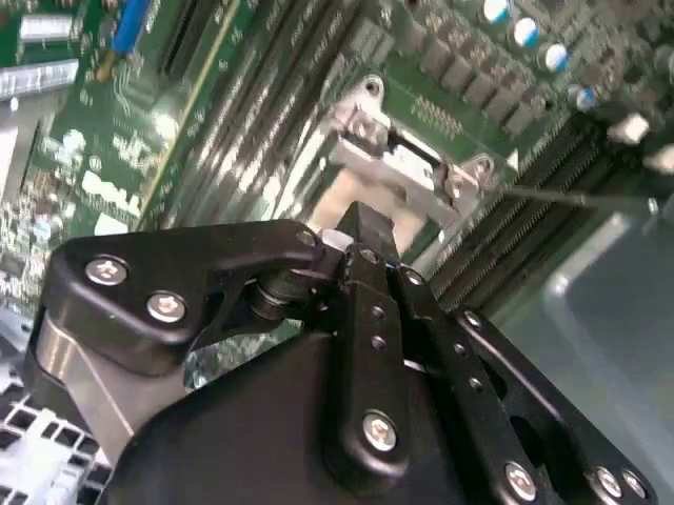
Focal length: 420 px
i need the depth for pixel (555,183)
Give it in cm.
=> Somewhere near 19.5 cm.
i need the depth for pixel (362,243)
Give it in cm.
=> Somewhere near 13.8 cm.
i need the depth for pixel (368,166)
Give it in cm.
=> Somewhere near 18.9 cm.
